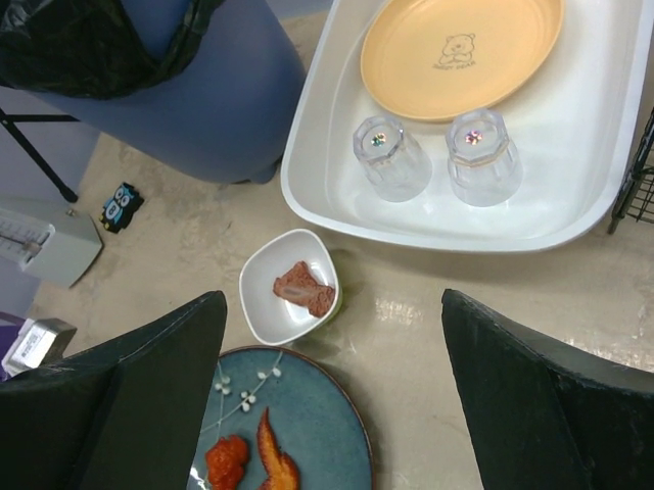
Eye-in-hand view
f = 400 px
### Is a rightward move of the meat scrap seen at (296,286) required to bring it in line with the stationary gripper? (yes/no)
Yes.

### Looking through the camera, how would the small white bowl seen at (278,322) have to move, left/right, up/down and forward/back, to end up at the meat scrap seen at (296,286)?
Right 18mm, up 36mm and forward 2mm.

